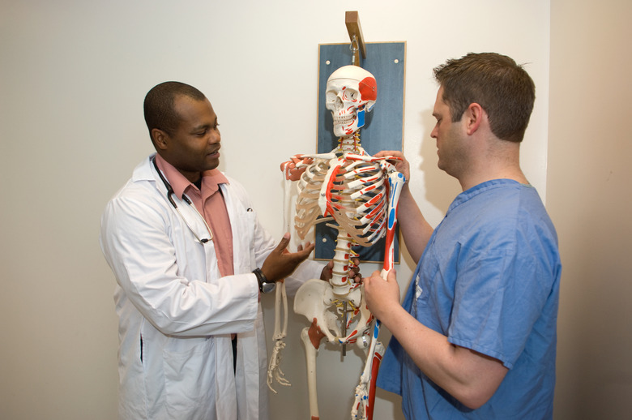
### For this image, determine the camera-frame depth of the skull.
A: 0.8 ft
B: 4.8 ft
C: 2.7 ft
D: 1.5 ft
B

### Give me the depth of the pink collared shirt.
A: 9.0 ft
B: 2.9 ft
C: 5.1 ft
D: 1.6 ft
C

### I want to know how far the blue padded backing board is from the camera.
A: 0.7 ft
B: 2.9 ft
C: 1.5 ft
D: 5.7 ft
D

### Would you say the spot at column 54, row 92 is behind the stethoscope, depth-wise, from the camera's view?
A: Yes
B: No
A

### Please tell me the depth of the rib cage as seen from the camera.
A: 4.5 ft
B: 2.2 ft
A

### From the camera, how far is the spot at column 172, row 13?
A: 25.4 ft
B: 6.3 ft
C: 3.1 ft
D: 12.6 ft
B

